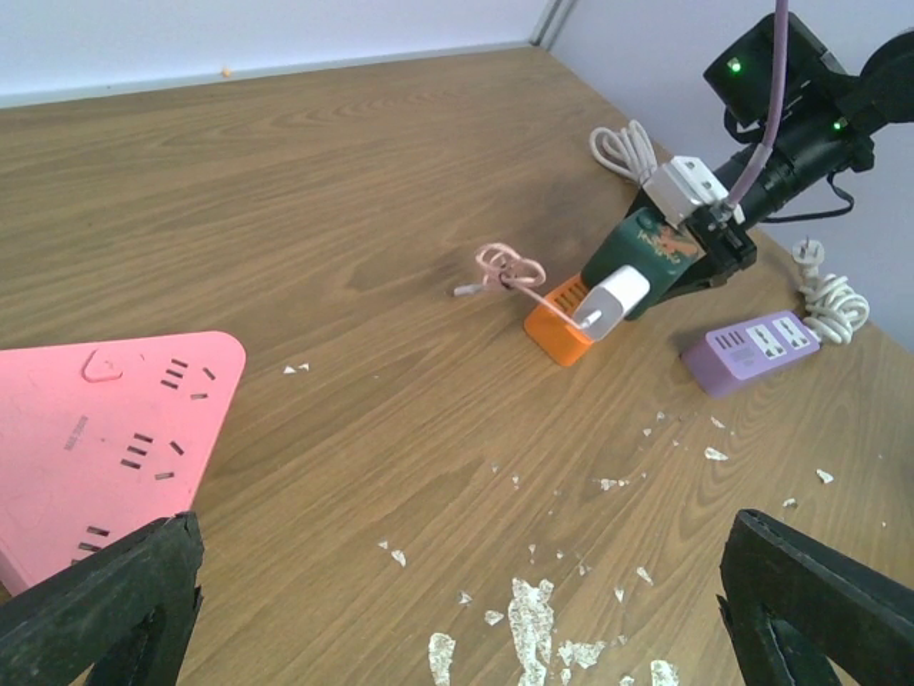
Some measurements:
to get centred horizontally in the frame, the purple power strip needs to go left.
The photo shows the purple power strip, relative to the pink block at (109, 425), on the right.
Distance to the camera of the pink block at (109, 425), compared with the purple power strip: closer.
